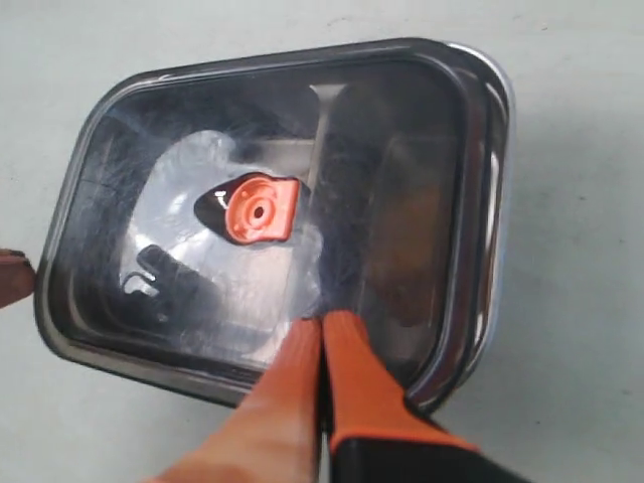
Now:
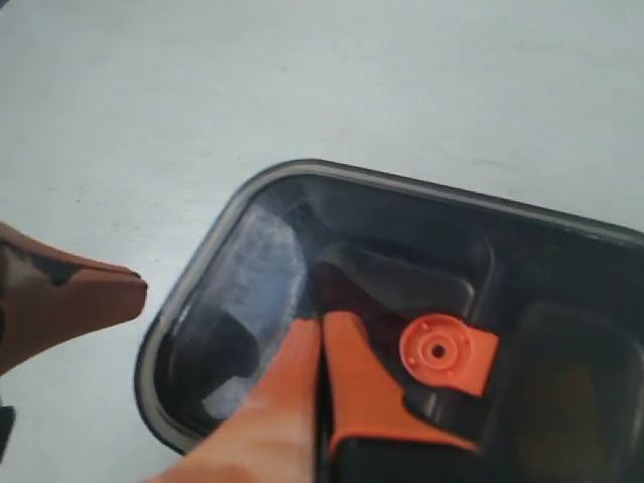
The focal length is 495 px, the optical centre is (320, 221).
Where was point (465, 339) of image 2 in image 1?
[274, 193]
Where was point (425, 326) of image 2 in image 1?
[244, 193]
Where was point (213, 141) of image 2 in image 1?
[102, 92]
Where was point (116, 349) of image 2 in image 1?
hidden
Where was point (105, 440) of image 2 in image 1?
[65, 380]
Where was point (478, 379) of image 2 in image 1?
[284, 221]
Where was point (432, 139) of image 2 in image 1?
[286, 20]
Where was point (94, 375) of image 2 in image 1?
hidden
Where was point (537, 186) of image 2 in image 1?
[382, 32]
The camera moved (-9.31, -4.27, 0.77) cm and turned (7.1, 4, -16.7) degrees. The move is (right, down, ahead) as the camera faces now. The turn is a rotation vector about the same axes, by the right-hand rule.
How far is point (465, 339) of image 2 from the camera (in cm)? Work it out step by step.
Match in image 1: (274, 193)
Lens distortion: small
With the camera's turn undone = (274, 193) rotated by (-7.1, -4, 16.7) degrees = (241, 236)
Shift in x = 241 - 465 = -224 px
Pixels from centre = 241 - 320 = -79 px
Depth = (focal length * move right - pixels from centre * move ahead) / shift = (495 * (-9.31) - (-79) * 0.77) / (-224) = (-4608.45 - (-60.83)) / (-224) = -4547.62 / (-224) = 20.3 cm
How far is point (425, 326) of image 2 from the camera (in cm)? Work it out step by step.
Match in image 1: (244, 193)
Lens distortion: small
With the camera's turn undone = (244, 193) rotated by (-7.1, -4, 16.7) degrees = (211, 228)
Shift in x = 211 - 425 = -214 px
Pixels from centre = 211 - 320 = -109 px
Depth = (focal length * move right - pixels from centre * move ahead) / shift = (495 * (-9.31) - (-109) * 0.77) / (-214) = (-4608.45 - (-83.93)) / (-214) = -4524.52 / (-214) = 21.1 cm
